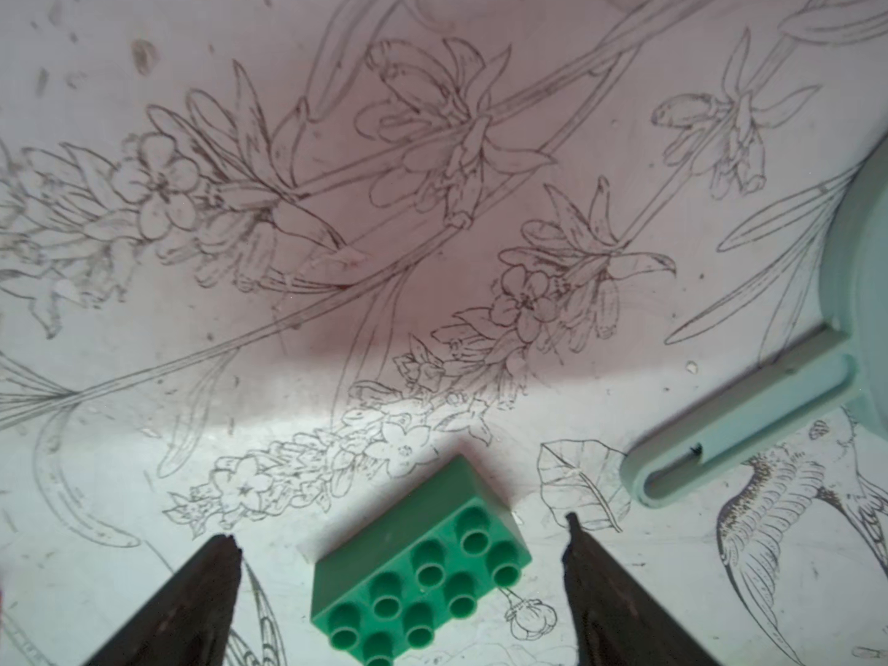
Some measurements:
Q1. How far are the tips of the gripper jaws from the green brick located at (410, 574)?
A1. 1.4 inches

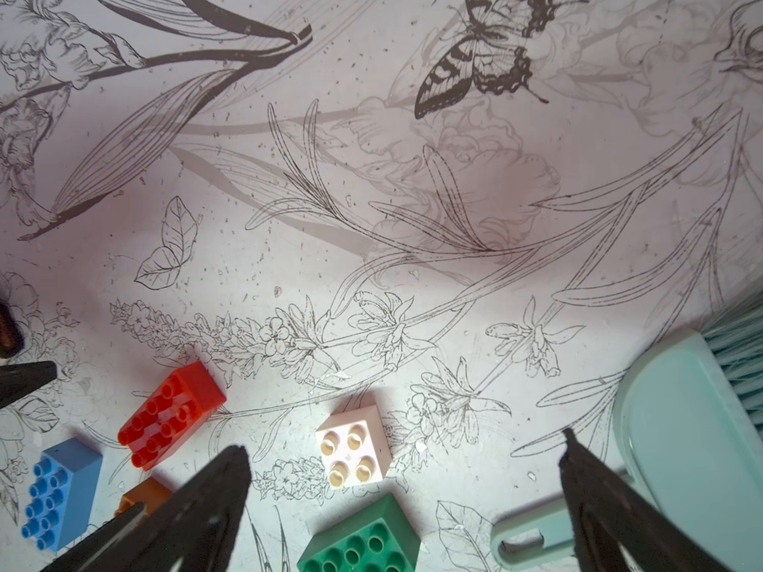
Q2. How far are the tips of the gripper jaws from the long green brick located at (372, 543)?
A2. 4.4 inches

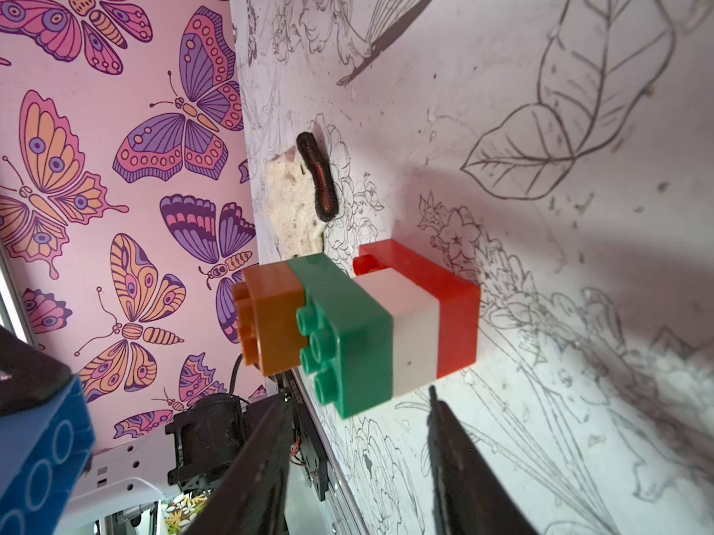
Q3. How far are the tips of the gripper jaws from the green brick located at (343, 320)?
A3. 1.1 inches

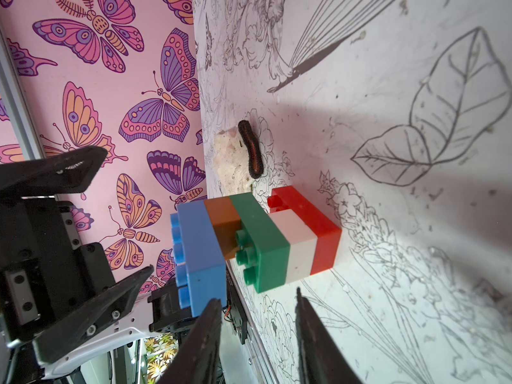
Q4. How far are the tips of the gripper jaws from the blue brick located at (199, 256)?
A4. 1.6 inches

